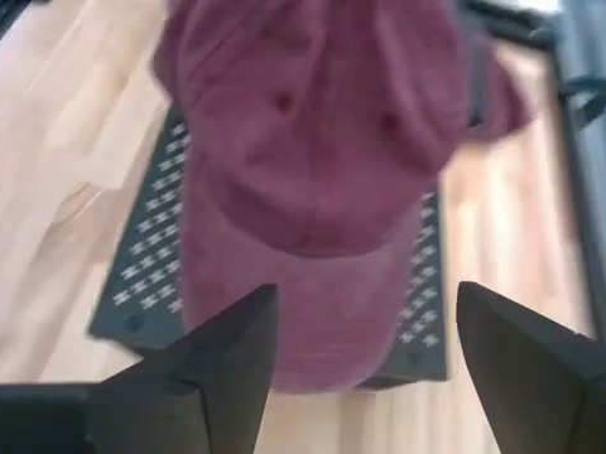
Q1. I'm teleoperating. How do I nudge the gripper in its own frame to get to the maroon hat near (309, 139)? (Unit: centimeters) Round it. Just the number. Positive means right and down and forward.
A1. [-2, -3, 10]

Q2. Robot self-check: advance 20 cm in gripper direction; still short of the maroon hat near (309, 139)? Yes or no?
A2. No.

